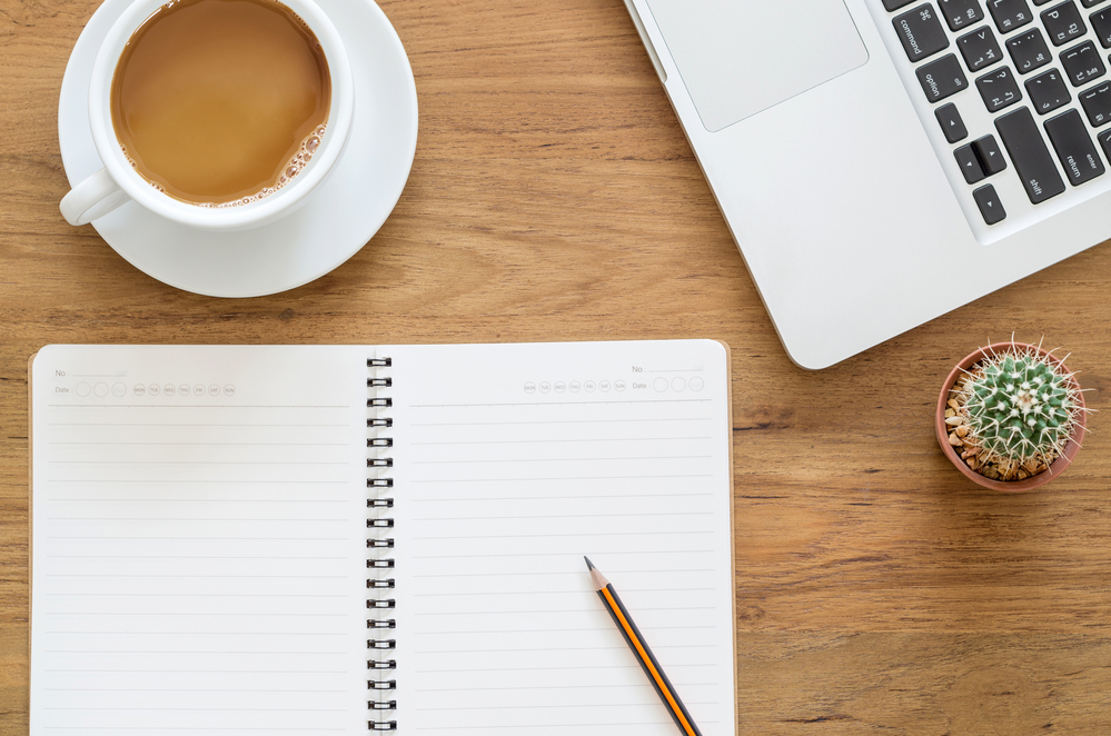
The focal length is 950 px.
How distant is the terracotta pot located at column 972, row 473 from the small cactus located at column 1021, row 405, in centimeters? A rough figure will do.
It comes to 5 centimeters.
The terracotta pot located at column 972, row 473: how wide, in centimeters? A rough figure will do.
About 7 centimeters.
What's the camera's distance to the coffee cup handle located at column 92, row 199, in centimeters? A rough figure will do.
About 37 centimeters.
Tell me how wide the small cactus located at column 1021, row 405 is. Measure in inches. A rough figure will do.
Maybe 2 inches.
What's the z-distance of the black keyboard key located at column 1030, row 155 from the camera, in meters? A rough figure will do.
I'd estimate 0.41 meters.
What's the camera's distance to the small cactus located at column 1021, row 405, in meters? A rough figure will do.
Around 0.39 meters.
